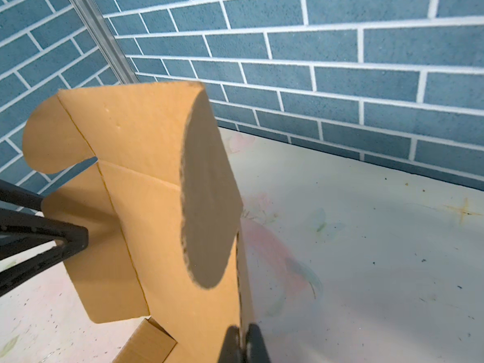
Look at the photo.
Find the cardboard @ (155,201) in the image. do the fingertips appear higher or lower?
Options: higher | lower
lower
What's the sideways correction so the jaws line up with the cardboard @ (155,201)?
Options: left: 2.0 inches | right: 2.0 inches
left: 2.0 inches
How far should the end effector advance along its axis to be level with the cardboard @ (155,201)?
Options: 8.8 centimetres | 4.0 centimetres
8.8 centimetres
